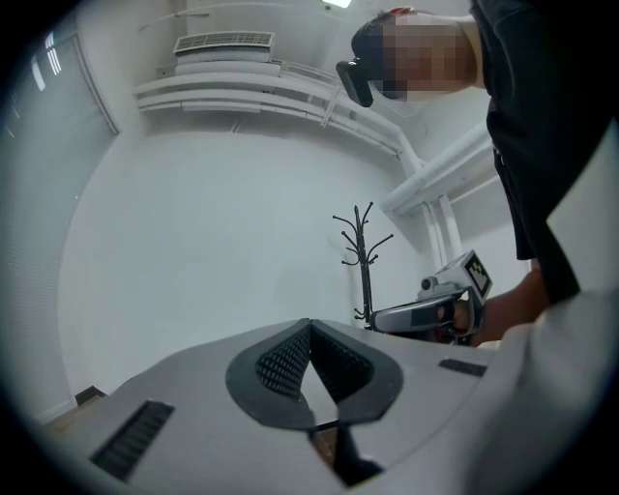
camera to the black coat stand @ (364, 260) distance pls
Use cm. About 89.2 cm
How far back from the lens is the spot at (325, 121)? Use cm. About 118.6 cm
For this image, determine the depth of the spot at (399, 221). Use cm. About 155.0 cm
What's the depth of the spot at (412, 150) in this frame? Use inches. About 43.6 in
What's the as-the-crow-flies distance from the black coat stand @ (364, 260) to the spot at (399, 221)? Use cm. About 104.7 cm
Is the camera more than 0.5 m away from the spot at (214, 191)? Yes
